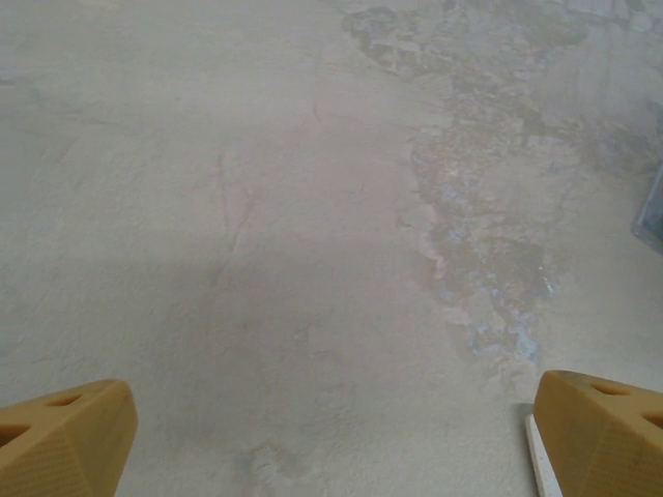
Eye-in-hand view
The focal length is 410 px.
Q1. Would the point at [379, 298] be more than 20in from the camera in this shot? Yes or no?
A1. no

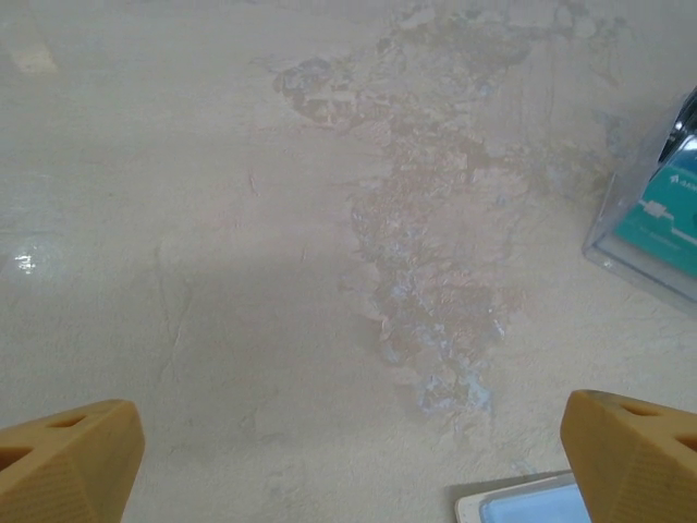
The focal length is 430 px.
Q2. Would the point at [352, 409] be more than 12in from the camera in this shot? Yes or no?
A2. no

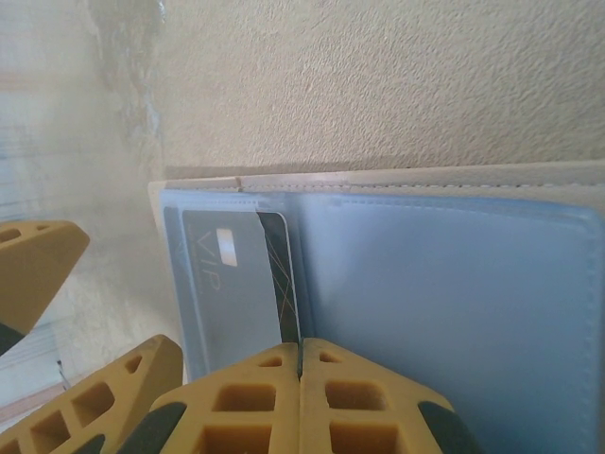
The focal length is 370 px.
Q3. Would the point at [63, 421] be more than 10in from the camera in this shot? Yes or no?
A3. no

